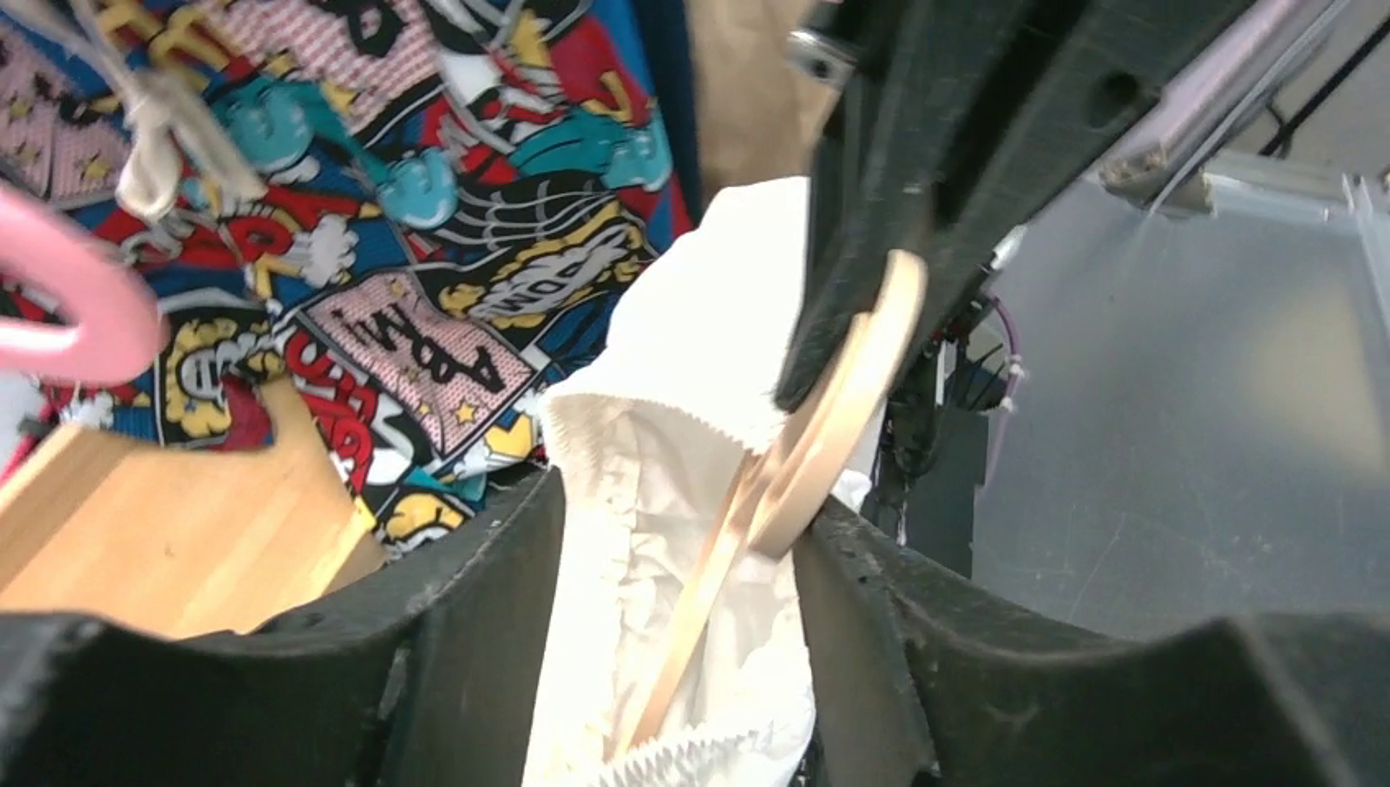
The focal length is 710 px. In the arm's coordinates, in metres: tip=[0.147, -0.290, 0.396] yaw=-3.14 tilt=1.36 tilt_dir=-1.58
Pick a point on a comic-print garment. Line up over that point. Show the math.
Comic-print garment: pixel (441, 123)
Where the gripper would land: (640, 684)
Gap right in the picture ≈ -0.110 m
Gap up in the picture ≈ 0.228 m
Picture right, in the arm's axes = (cos(yaw), sin(yaw)) = (cos(-3.14), sin(-3.14)) = (-1.000, -0.002)
Picture up, in the arm's axes = (-sin(yaw), cos(yaw)) = (0.002, -1.000)
Move = gap right · picture right + gap up · picture up = -0.110 · (-1.000, -0.002) + 0.228 · (0.002, -1.000) = (0.110, -0.228) m
Target = tip + move = (0.147, -0.290) + (0.110, -0.228) = (0.257, -0.518) m
Length of the move = √(0.110² + (-0.228)²) = 0.253 m
Lined up before moving (within 0.02 m)? 0.253 ≥ 0.02, so no
